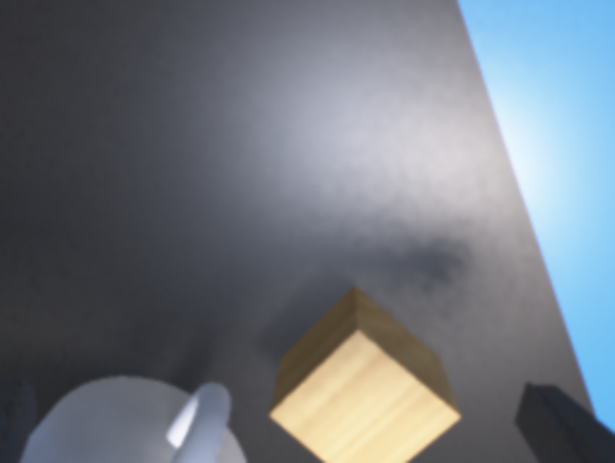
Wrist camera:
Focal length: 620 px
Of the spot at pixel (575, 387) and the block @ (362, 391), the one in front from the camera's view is the block @ (362, 391).
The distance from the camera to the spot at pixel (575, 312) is 0.218m.
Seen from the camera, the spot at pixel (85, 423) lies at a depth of 0.199m.
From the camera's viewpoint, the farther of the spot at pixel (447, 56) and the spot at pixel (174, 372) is the spot at pixel (174, 372).
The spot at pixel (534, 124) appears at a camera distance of 0.203m.
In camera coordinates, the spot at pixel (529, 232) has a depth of 0.212m.
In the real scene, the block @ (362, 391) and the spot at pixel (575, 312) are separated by 0.080m, point to point.
